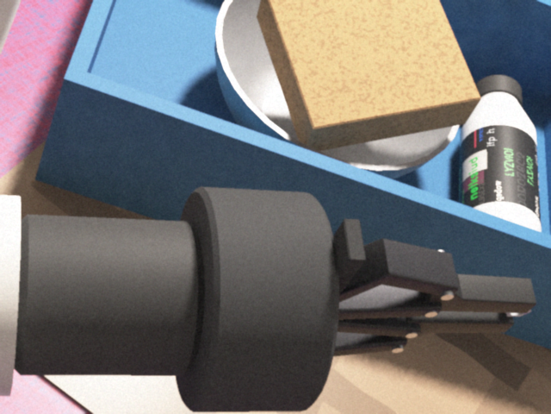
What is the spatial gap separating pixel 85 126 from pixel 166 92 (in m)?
0.103

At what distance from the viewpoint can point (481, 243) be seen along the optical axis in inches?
19.94

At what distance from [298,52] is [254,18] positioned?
0.272 ft

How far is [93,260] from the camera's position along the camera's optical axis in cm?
34.0

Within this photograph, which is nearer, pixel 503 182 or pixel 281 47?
pixel 281 47

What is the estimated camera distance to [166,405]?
0.466 metres

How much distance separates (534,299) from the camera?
0.396 metres

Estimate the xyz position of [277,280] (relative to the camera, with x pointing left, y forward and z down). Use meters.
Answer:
(-0.001, 0.342, 0.024)

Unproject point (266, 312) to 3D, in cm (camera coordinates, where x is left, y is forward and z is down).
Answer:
(0.3, 33.9, 3.5)

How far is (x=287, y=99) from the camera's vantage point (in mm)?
529

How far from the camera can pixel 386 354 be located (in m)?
0.525

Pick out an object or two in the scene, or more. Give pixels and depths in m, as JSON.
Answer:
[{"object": "bottle", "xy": [500, 155], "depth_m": 0.577}]

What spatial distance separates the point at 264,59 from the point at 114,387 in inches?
8.94

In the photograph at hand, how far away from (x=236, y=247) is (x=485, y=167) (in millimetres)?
268

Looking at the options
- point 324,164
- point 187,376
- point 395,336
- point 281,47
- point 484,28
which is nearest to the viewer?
point 187,376

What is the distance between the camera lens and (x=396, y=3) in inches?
21.25

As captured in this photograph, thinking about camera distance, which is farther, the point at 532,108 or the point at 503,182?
the point at 532,108

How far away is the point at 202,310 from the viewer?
13.74 inches
